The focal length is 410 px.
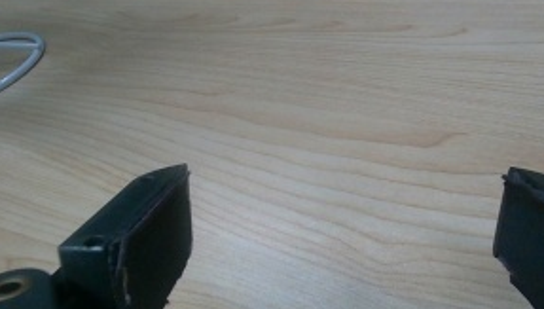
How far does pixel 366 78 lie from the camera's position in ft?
0.735

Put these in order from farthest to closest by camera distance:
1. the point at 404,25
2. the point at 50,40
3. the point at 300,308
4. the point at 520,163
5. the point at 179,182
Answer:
1. the point at 50,40
2. the point at 404,25
3. the point at 520,163
4. the point at 300,308
5. the point at 179,182

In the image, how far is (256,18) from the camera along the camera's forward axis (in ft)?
1.039

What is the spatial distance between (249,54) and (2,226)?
0.167m

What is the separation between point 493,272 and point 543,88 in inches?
4.28

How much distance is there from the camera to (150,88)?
0.269 m

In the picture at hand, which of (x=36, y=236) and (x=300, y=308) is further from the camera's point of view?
(x=36, y=236)

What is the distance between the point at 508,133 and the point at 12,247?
22.0cm

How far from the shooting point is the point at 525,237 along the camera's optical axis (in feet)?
0.268

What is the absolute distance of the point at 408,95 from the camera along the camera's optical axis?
20.4cm

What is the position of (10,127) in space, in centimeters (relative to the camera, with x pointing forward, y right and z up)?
(26.8, -16.2, 1.6)

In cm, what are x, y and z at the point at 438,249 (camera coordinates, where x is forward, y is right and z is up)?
(13.6, 5.7, -3.3)

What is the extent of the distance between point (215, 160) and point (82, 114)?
0.111 meters

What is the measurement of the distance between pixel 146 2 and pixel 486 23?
29.5 centimetres

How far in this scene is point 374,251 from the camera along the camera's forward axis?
0.465 feet

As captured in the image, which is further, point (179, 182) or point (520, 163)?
point (520, 163)

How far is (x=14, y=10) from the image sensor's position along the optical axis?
468 millimetres

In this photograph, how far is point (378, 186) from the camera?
16.4 centimetres

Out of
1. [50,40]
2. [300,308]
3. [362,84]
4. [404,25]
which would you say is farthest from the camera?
[50,40]

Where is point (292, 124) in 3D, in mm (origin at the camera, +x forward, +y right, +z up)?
(208, 11, 15)

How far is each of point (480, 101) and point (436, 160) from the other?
0.153ft

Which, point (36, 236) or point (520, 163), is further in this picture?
point (36, 236)

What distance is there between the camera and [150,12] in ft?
1.234
